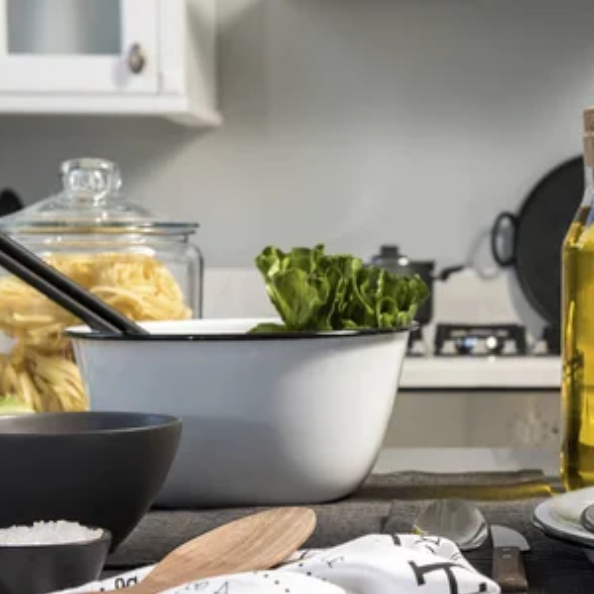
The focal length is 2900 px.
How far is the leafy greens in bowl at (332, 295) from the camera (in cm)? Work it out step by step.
Edge pixels: (265, 289), (428, 289)
Physical size ≈ 12.7 cm
Apparent size = 428 - 265 = 163 px
Distance from the camera = focal length * physical size / apparent size = 2900 * 12.7 / 163 = 226.0 cm
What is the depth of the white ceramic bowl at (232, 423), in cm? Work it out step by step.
Edge pixels: (77, 365), (405, 357)
Physical size ≈ 24.8 cm
Apparent size = sqrt((405 - 77)^2 + (365 - 357)^2) = 328 px
Distance from the camera = focal length * physical size / apparent size = 2900 * 24.8 / 328 = 219.3 cm
